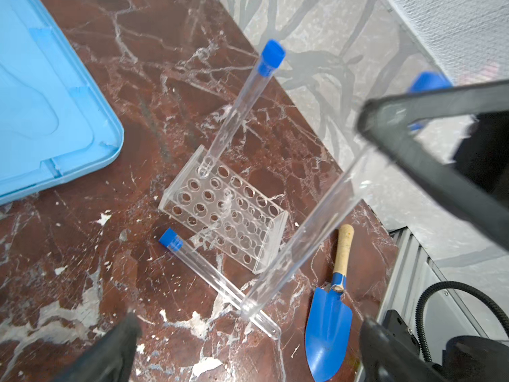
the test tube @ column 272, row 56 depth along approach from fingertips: 12.6 cm
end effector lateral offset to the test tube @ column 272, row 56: 2.0 cm right
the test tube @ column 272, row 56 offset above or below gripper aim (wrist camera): 10.1 cm up
